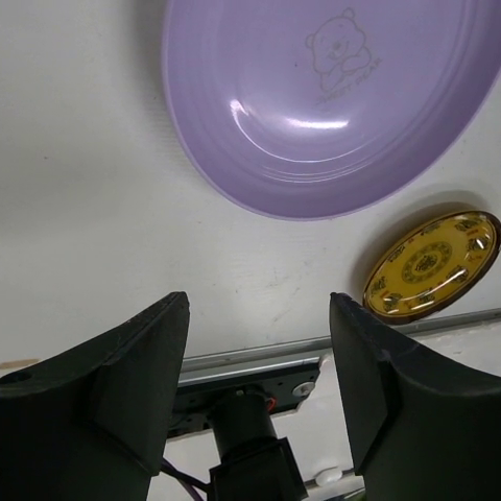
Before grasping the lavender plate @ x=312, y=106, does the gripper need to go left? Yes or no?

No

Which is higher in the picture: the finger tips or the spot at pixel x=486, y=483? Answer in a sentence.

The finger tips are higher in the picture.

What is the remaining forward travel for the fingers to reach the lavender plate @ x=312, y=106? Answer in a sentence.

For the fingertips to be even with the lavender plate @ x=312, y=106, the arm must advance 0.139 meters.

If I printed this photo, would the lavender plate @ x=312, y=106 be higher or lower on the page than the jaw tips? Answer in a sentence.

In the photo, the lavender plate @ x=312, y=106 appears higher than the jaw tips.

